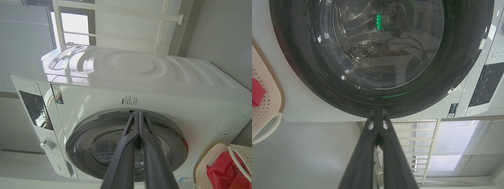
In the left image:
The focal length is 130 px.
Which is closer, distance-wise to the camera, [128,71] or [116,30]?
[128,71]

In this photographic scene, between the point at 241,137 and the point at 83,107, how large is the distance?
686mm

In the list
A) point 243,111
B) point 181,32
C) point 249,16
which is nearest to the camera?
point 243,111

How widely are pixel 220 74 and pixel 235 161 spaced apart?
395mm

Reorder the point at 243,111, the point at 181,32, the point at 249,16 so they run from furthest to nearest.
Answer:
1. the point at 181,32
2. the point at 249,16
3. the point at 243,111

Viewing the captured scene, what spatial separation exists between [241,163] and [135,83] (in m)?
0.455

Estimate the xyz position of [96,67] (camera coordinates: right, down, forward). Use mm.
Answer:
(-117, -106, 538)

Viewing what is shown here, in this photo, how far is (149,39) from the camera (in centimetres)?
135.3

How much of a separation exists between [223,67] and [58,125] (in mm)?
876

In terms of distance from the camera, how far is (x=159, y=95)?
0.415 m

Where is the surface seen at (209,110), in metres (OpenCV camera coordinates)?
(0.297, 0.058, 0.438)

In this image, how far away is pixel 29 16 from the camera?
5.011 ft

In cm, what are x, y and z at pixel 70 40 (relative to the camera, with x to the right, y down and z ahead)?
(-57.5, -55.7, 142.0)

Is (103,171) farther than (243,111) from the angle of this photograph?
Yes

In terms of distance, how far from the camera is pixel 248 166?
1.097 feet

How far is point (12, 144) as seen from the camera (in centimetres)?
242.3

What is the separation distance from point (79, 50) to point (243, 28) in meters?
0.812

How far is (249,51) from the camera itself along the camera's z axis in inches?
21.42

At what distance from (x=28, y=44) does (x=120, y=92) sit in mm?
1812

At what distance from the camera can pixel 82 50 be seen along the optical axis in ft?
2.267

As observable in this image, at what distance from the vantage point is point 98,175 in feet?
2.121

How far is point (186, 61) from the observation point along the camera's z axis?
0.747m

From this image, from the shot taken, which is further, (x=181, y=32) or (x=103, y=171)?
(x=181, y=32)
